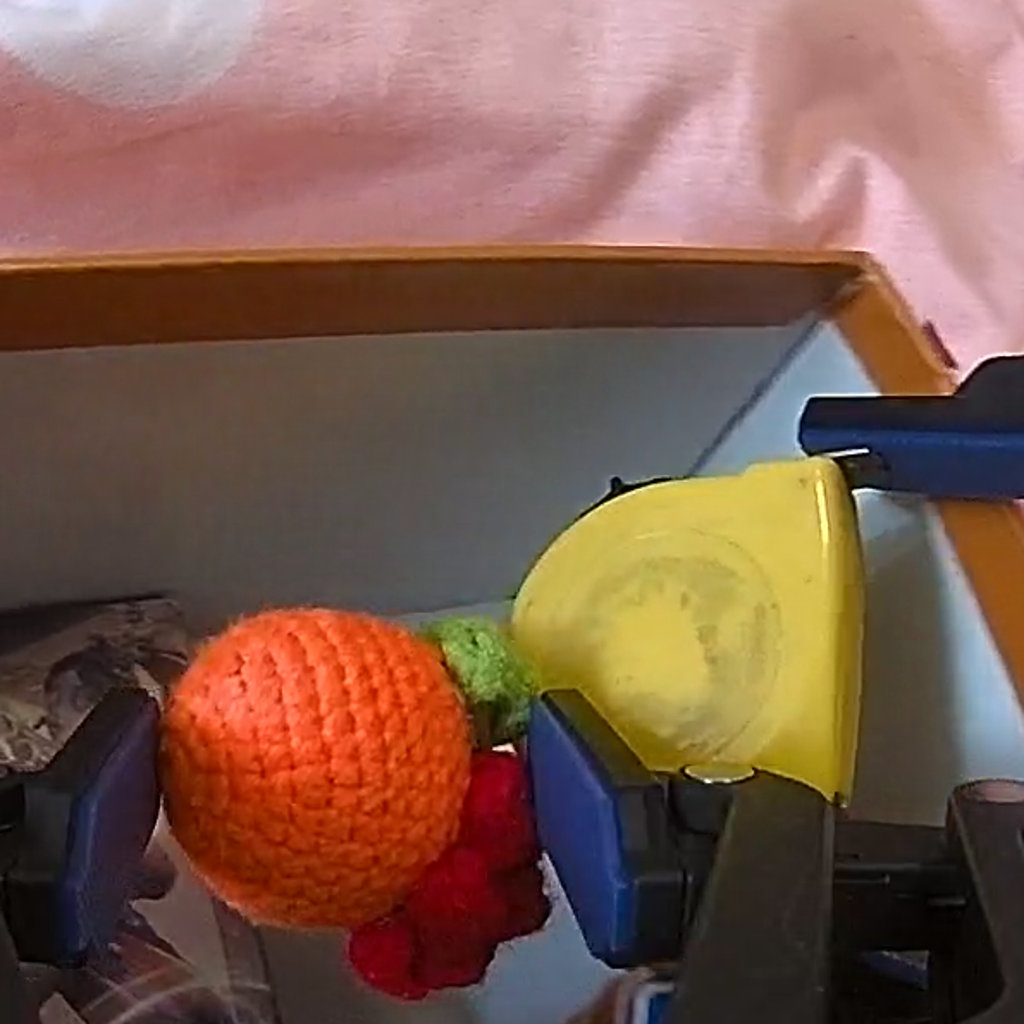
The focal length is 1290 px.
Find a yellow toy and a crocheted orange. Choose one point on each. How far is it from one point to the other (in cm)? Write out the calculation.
Yellow toy: at (701, 603), depth ≈ 16.6 cm
Crocheted orange: at (319, 751), depth ≈ 13.9 cm
Offset in the image plane ≈ 5.1 cm
Depth offset = 16.6 − 13.9 = 2.7 cm
Total distance = √(offset in the image plane² + depth offset²) = √(5.1² + 2.7²) = 5.8 cm
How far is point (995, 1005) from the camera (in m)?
0.065
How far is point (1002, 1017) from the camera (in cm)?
6.3
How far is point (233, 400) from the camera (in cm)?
18.1
